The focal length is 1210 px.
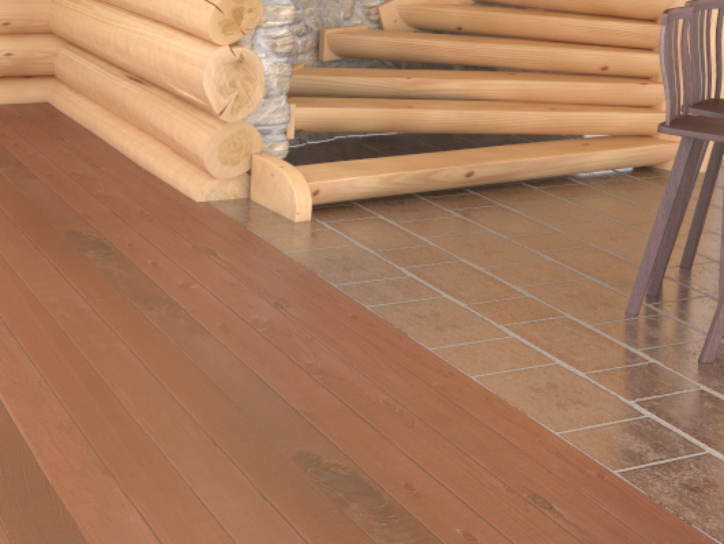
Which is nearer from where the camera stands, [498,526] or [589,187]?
[498,526]

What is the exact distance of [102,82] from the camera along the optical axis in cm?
828

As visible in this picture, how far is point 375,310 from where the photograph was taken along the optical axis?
5352 mm

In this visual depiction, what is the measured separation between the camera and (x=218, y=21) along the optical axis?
21.4 ft

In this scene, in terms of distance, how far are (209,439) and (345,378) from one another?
2.45 feet

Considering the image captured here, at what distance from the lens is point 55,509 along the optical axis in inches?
139

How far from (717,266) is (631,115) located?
2019 mm

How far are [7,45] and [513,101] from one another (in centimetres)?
384

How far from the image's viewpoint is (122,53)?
25.5ft

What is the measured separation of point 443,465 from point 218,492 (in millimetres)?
767

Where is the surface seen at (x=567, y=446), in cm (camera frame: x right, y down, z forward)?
(70, 60, 421)

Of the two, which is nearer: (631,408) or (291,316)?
(631,408)

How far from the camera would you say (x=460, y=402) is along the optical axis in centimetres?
448

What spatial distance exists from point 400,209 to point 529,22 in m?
2.12

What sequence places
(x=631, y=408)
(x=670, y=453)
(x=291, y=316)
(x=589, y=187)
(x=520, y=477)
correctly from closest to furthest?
(x=520, y=477) < (x=670, y=453) < (x=631, y=408) < (x=291, y=316) < (x=589, y=187)

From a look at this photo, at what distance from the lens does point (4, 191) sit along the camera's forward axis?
6.79m

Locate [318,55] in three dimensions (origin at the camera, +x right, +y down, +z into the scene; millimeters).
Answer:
(-302, -1485, 8316)

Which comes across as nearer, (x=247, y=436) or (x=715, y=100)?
(x=247, y=436)

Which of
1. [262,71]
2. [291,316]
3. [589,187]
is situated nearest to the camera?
[291,316]

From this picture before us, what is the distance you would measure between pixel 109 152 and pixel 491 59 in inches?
103

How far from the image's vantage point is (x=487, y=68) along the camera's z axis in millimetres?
9142

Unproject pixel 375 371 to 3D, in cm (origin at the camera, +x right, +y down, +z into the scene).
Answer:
(5, 39, 470)

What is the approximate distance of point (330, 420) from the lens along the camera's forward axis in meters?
4.26
